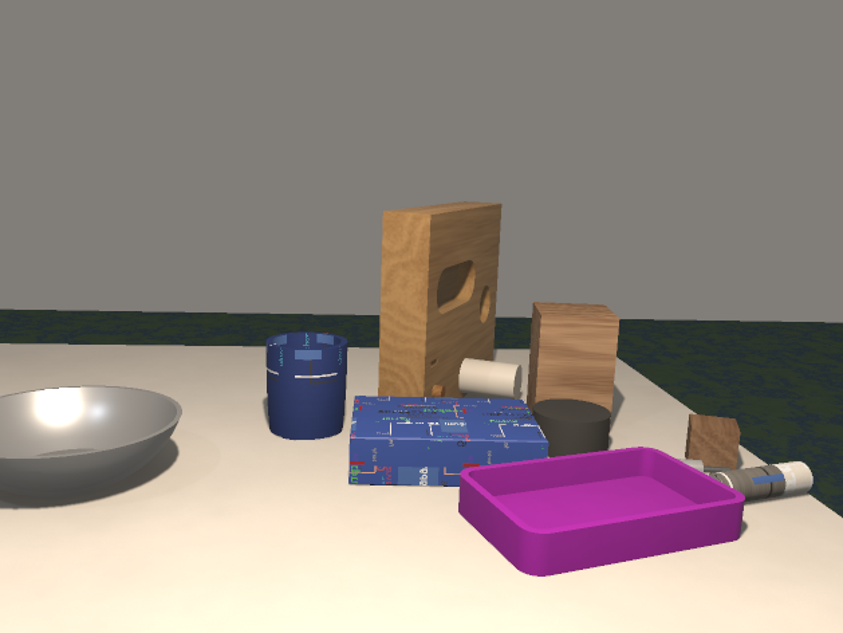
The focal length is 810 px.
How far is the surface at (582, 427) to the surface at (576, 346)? About 69 millimetres
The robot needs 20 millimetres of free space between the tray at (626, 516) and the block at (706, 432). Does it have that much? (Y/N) Y
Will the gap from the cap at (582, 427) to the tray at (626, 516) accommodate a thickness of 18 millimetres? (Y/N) Y
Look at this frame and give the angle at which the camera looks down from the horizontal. About 11°
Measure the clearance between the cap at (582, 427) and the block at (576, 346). About 6 millimetres
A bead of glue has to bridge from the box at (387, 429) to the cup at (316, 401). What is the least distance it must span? About 10 millimetres
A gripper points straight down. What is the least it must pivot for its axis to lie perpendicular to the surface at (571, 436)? About 90°
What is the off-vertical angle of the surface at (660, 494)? About 90°
